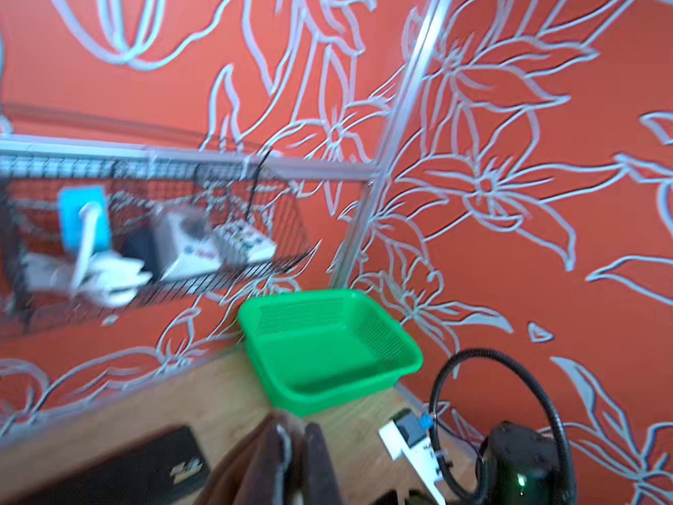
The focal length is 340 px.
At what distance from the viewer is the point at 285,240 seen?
2.373ft

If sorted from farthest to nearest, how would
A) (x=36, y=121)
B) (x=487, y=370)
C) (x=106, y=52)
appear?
(x=487, y=370) > (x=106, y=52) > (x=36, y=121)

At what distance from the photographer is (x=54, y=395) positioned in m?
0.478

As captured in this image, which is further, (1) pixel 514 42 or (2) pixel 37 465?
(1) pixel 514 42

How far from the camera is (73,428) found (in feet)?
1.560

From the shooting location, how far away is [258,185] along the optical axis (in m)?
0.591

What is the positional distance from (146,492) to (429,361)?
0.622 meters

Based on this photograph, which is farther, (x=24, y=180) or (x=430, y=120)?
(x=430, y=120)

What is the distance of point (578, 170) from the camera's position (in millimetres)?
627

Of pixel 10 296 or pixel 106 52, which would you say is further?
pixel 10 296

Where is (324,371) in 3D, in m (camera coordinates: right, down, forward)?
(-0.031, 0.243, 0.760)

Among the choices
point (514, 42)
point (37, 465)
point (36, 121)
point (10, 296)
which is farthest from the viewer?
point (514, 42)

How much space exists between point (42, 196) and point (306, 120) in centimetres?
41.2

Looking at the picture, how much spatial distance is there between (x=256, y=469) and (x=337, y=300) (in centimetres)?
80.9

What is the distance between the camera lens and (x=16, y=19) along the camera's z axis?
27.9 cm

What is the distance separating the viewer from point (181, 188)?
1.497 feet

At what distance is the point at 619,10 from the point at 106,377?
0.982 m

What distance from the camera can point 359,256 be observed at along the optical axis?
931 millimetres

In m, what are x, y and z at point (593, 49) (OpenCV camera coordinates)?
(0.409, -0.307, 0.596)

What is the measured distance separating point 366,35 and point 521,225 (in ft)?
1.445

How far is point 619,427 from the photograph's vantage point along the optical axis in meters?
0.640

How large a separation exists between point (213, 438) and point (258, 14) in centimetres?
60.4

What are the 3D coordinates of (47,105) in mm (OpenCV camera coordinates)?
(-300, -143, 321)
